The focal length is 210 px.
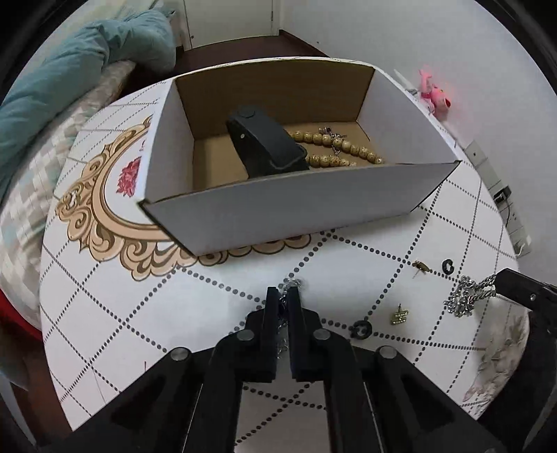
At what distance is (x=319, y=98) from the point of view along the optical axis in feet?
0.544

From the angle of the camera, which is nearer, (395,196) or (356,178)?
(356,178)

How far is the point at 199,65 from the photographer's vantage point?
1100 mm

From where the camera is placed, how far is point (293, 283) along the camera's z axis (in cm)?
13.5

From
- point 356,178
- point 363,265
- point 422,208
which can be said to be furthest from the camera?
point 422,208

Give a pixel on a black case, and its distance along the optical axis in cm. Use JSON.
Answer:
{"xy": [267, 143], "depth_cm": 11.2}

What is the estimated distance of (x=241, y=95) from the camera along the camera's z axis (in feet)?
0.484

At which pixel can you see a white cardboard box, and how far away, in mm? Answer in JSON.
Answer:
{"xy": [278, 206], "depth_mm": 100}

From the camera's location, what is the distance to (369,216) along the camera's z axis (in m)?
0.143

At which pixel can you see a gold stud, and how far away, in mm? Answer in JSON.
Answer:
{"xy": [421, 267], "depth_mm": 139}

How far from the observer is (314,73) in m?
0.140

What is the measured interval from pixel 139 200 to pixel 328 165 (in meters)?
0.143

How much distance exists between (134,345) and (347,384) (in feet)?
0.460

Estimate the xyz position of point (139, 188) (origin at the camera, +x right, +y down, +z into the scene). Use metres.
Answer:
(-0.059, -0.020, 0.073)

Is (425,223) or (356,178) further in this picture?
(425,223)

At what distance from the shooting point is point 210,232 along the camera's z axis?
0.110 m

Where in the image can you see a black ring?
(361, 329)

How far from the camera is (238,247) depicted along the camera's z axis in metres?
0.139

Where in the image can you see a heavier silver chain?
(466, 296)

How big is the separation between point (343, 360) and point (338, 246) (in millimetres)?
92

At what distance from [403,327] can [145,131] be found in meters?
0.313

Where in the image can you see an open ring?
(448, 267)

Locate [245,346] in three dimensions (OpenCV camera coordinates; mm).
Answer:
(-13, 42, 72)
